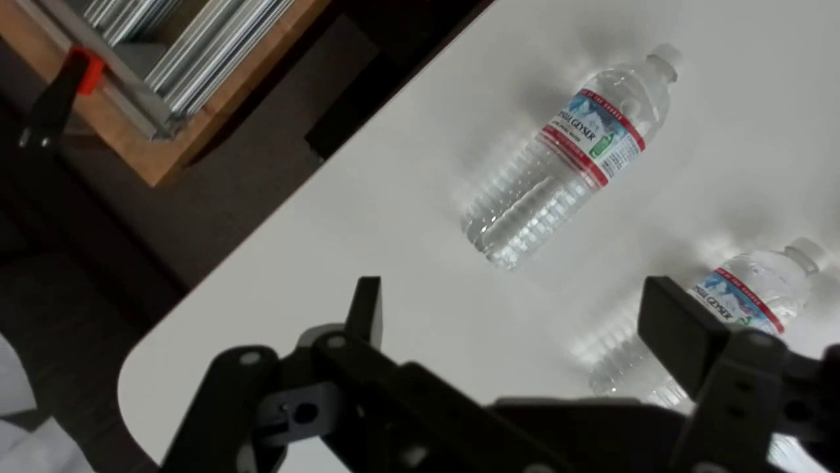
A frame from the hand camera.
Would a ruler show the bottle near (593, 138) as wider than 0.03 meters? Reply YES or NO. YES
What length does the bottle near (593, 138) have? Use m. 0.220 meters
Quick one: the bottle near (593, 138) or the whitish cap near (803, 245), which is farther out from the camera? the whitish cap
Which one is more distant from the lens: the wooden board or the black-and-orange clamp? the wooden board
